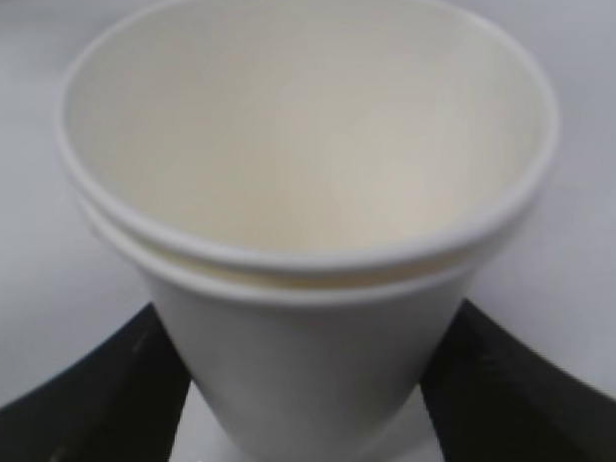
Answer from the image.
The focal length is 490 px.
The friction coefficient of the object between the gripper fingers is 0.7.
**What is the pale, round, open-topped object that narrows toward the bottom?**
It is a white cup.

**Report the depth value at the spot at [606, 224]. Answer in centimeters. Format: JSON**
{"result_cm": 19.8}

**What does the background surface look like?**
A plain, blurry light grey surface.

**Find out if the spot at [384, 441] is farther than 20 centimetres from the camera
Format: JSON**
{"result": false}

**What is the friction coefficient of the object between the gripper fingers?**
0.7

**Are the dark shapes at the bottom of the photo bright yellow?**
No, they are black.

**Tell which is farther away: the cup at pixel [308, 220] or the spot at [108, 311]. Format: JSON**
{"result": "spot at [108, 311]"}

